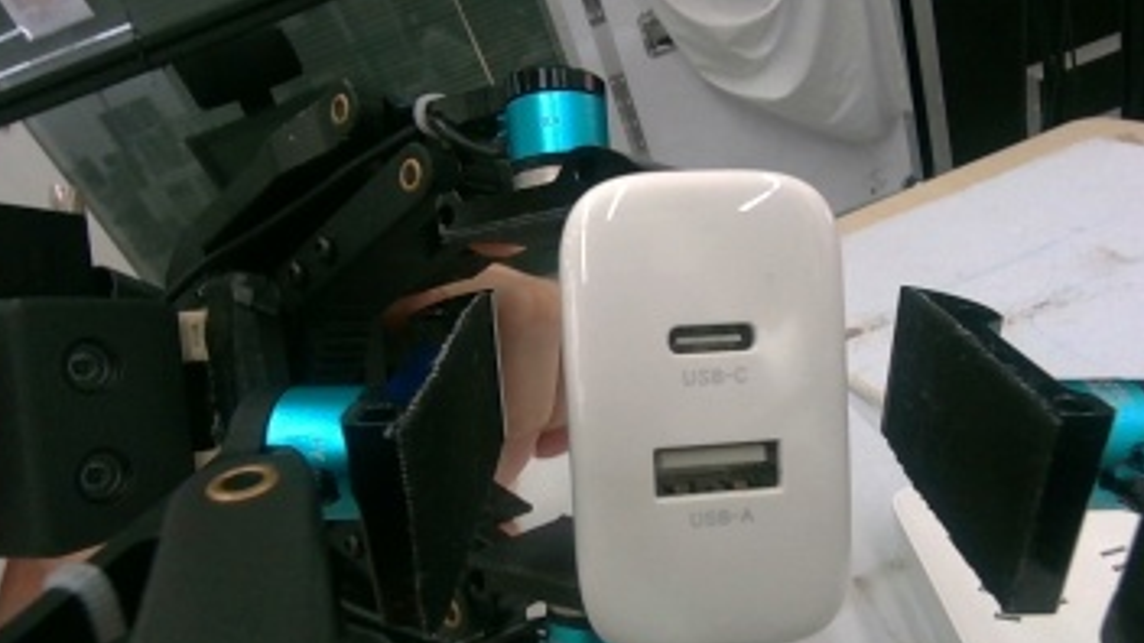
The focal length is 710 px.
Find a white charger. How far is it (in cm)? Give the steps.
Position in the image: (700, 251)
Edge pixels: (570, 418), (842, 405)
Apparent size = √((842 − 570)² + (418 − 405)²) = 272 px
Real size ≈ 2.8 cm
Distance = focal length × real size / apparent size = 710 × 2.8 / 272 = 7.3 cm
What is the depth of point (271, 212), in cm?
13.1
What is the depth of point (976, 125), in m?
1.812
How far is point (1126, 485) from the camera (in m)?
0.079
